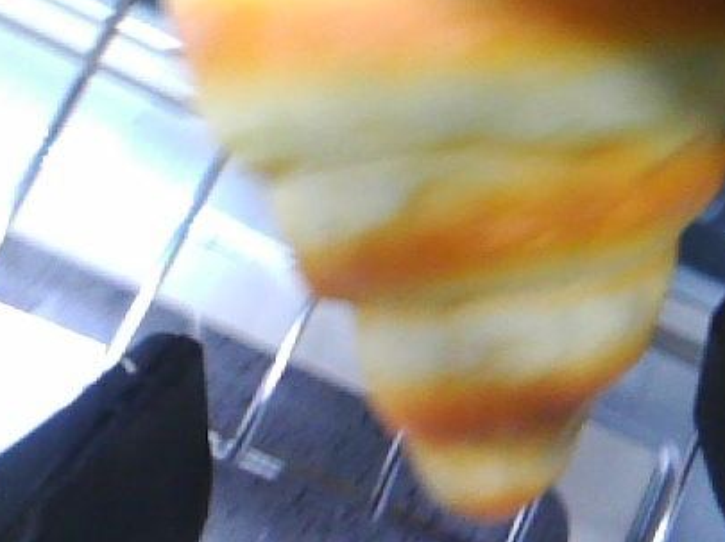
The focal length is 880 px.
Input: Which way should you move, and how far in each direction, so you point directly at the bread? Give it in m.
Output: 0.003 m right, 0.038 m up
